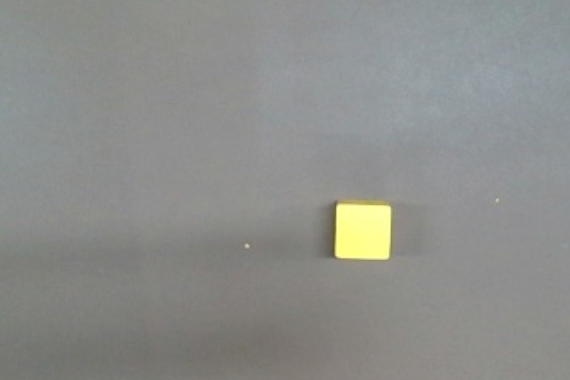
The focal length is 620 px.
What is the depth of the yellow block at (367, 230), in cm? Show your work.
True size ≈ 5.4 cm
Opposite edges: (333, 230), (393, 230)
Size in the image = 393 - 333 = 60 px
Distance from the camera = focal length * true size / size in the image = 620 * 5.4 / 60 = 55.8 cm
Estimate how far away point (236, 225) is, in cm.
61.4
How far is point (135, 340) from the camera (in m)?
0.643
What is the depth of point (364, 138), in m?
0.592
